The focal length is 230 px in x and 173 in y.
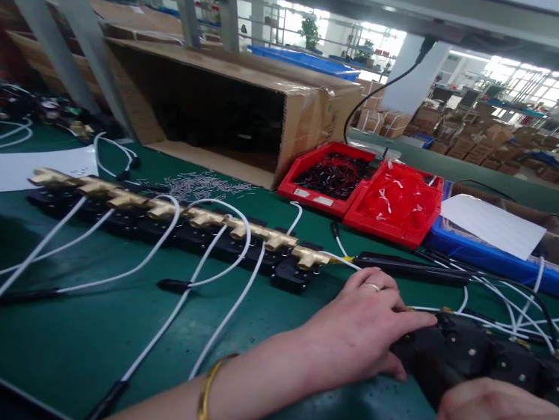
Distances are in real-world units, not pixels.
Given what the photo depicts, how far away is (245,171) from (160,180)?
16.2 centimetres

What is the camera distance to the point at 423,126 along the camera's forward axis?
10.066ft

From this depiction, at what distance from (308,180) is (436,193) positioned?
27.4 centimetres

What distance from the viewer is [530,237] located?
338 millimetres

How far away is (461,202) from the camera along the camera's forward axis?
0.45m

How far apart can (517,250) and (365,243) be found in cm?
27.3

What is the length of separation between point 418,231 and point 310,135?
348mm

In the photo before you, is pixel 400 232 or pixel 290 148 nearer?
pixel 400 232

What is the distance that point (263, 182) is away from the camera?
0.58 m

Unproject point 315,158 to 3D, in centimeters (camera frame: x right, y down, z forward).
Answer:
(7.9, -15.2, 51.7)

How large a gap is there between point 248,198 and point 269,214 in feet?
0.31

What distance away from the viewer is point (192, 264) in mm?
402

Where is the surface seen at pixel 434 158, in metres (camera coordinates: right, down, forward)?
(0.673, -0.307, 0.884)

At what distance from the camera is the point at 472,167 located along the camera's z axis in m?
0.89

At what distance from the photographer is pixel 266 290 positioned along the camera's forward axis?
0.35m

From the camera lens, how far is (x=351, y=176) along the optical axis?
1.708 feet

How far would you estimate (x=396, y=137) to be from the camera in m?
2.31

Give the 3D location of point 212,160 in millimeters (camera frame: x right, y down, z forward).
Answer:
(-152, -162, 639)

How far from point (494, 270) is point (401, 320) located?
1.100 ft
